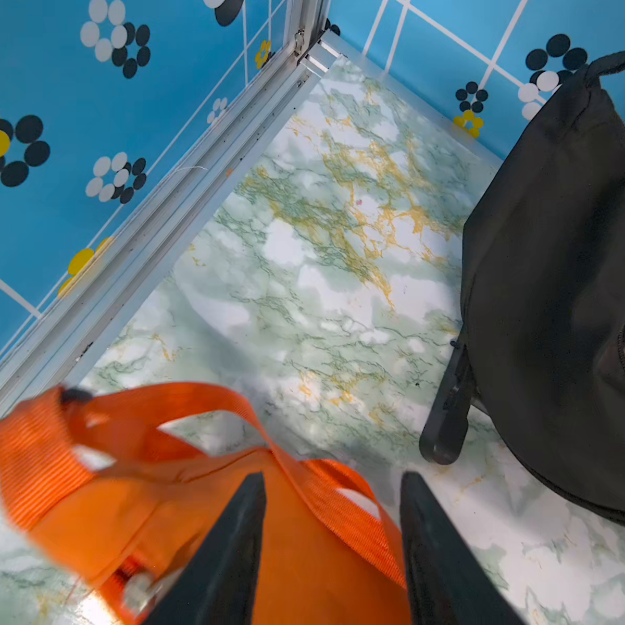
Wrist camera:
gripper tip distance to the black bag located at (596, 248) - 23.3 centimetres
